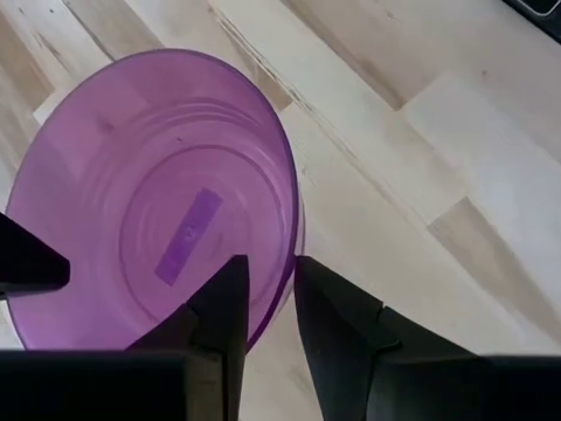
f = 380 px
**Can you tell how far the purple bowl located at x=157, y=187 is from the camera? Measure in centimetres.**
16.6 cm

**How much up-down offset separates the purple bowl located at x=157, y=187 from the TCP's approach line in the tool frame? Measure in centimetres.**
1.0 cm up

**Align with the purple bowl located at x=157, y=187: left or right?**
left

